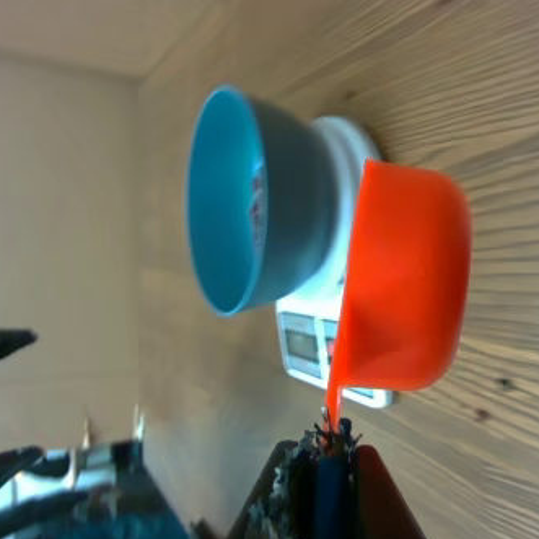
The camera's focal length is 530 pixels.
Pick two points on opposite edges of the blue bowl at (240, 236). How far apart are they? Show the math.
True size ~ 13.4 cm
Edge pixels: (261, 101), (261, 303)
Size in the image = 303 - 101 = 202 px
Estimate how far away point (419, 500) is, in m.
0.368
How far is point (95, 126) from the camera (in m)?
1.021
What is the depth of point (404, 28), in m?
0.366
